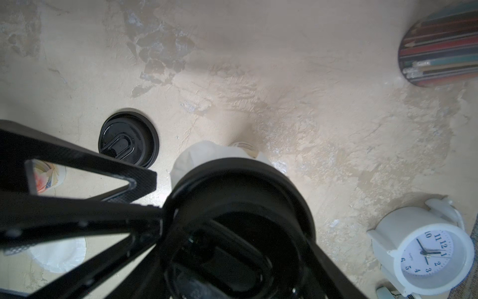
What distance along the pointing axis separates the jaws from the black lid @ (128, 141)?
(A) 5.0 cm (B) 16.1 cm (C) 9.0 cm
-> B
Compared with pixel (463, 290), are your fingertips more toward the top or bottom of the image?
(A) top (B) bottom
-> A
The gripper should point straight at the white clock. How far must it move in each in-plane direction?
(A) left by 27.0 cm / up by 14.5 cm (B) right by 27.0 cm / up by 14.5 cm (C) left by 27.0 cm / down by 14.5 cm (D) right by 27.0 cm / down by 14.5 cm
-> D
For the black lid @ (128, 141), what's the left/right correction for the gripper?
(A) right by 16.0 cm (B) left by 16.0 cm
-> B
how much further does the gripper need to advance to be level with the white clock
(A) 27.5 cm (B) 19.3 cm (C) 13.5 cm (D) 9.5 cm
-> D
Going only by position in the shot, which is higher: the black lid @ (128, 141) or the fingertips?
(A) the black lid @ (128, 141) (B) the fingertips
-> A
